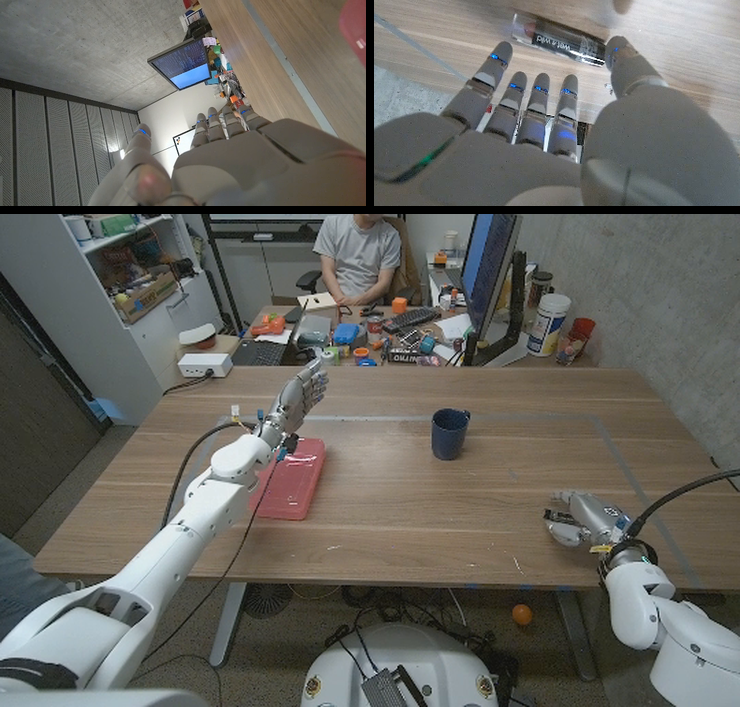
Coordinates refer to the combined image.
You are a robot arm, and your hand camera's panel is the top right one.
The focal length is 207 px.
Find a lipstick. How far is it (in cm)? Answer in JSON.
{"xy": [557, 40], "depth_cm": 15.6}
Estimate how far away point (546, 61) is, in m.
0.238
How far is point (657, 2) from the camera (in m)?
0.119
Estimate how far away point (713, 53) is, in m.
0.157
